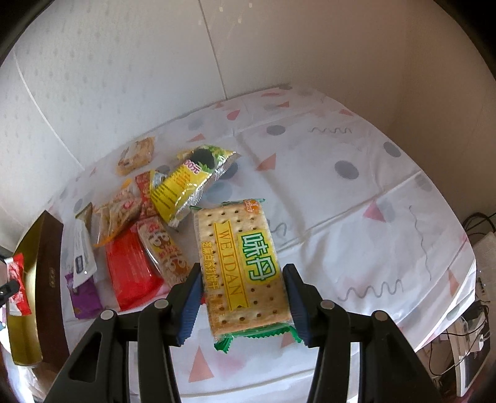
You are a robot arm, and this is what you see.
How much jaw opening does the cracker pack located at x=243, y=283 require (m)? Leave out the unit. Answer: 0.045
Estimate how far from the lens the cracker pack located at x=243, y=283 is. Report lengths in m. Leave out the unit. Answer: 0.102
How far apart are the cracker pack located at x=243, y=283 and the red pack located at x=136, y=281 in real space, point to point (m)? Leave out the unit. Answer: 0.117
Quick one: depth of the red pack located at x=136, y=281 (m)? Leave out the unit. Answer: 0.153
